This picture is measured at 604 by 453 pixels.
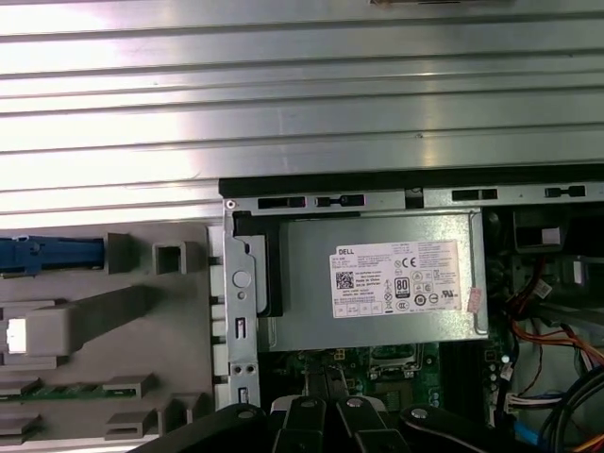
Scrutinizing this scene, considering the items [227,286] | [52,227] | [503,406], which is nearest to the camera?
[227,286]

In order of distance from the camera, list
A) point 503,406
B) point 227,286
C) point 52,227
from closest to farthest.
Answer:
point 227,286, point 503,406, point 52,227

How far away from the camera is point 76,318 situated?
238mm

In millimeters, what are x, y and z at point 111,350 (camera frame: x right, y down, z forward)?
(-187, 118, 363)

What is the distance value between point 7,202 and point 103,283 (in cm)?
13.1

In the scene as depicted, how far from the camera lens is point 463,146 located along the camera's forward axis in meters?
0.386

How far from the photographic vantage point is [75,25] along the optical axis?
37.9 cm

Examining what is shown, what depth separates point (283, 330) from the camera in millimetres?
218

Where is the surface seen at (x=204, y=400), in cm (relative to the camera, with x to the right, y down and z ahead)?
(-9.6, 16.6, 36.2)

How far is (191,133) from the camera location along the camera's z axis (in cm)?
37.9

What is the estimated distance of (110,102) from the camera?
37.8 cm

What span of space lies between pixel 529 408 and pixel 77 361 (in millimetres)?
424

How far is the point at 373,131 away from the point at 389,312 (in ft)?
0.734

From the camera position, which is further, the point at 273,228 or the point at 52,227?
the point at 52,227

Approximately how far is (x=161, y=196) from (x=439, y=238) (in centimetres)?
27.5

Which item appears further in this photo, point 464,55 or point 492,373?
point 464,55

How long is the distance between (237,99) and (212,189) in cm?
9.5

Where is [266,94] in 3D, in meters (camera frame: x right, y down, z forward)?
(-0.037, -0.139, 0.382)

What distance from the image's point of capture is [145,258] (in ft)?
1.208

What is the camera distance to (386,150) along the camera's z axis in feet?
1.259

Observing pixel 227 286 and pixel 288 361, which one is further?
pixel 288 361

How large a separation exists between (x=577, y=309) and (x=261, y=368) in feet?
1.025

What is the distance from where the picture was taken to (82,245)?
30.0cm
